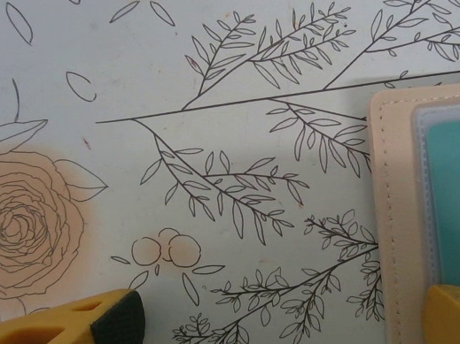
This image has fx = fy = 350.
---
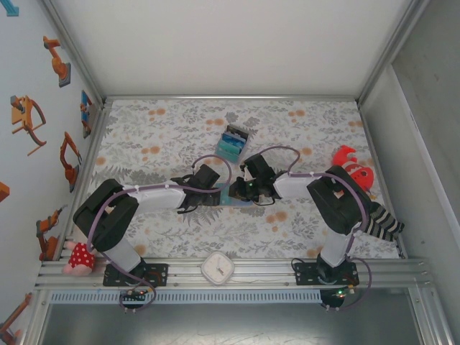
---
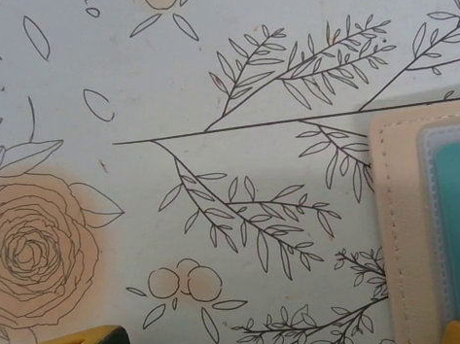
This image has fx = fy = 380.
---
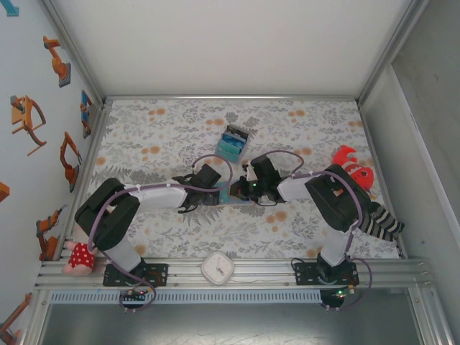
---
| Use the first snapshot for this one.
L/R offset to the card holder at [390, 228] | right by 1.2 inches |
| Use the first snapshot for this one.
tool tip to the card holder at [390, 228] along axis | 0.5 inches |
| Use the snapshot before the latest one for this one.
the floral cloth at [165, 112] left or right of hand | left |
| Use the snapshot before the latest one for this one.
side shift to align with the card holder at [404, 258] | right by 1.2 inches |
